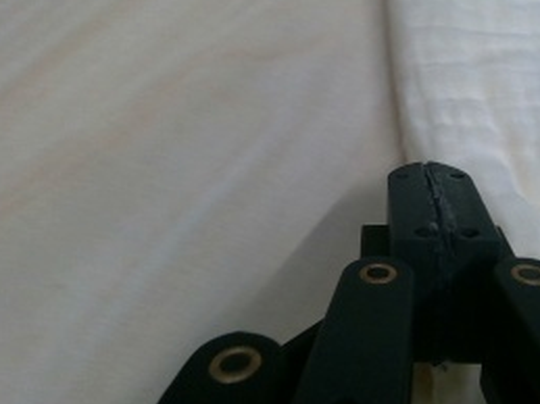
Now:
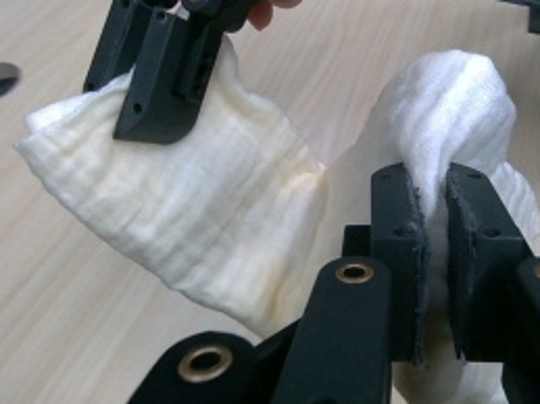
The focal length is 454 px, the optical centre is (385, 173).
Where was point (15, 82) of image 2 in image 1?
out of view
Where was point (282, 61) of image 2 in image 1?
out of view
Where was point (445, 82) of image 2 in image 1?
moved
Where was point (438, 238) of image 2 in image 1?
moved
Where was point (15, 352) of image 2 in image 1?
out of view
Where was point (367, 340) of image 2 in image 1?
on the gripper
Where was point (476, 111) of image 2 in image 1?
moved
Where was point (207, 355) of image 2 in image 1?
on the gripper
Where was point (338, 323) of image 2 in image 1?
on the gripper
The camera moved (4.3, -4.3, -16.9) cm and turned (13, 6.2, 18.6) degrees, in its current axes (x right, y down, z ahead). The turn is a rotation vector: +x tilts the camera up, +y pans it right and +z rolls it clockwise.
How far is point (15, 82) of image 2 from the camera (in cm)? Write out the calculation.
Match in image 1: out of view, so can't triangulate
Depth by eye: about 38.2 cm
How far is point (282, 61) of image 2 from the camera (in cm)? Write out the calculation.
Match in image 1: out of view, so can't triangulate
Depth by eye: about 39.9 cm
